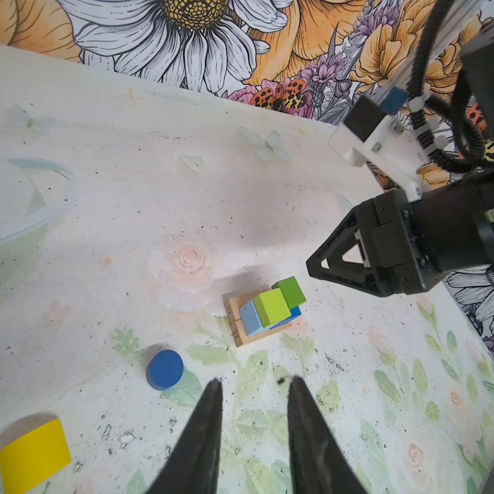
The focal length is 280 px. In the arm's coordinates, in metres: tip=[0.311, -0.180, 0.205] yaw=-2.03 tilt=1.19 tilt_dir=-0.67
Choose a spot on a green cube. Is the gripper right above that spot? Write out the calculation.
Green cube: at (290, 287)
Where the gripper would land: (143, 443)
Gap right in the picture ≈ 0.114 m
Gap up in the picture ≈ 0.135 m
Picture right, in the arm's axes = (cos(yaw), sin(yaw)) = (cos(-2.03), sin(-2.03)) = (-0.443, -0.896)
Picture up, in the arm's axes = (-sin(yaw), cos(yaw)) = (0.896, -0.443)
Move = gap right × picture right + gap up × picture up = 0.114 × (-0.443, -0.896) + 0.135 × (0.896, -0.443) = (0.070, -0.162) m
New position = tip + move = (0.311, -0.180) + (0.070, -0.162) = (0.381, -0.342) m
Length of the move = √(0.070² + (-0.162)²) = 0.176 m
Lined up (within 0.02 m)? 0.176 ≥ 0.02, so no
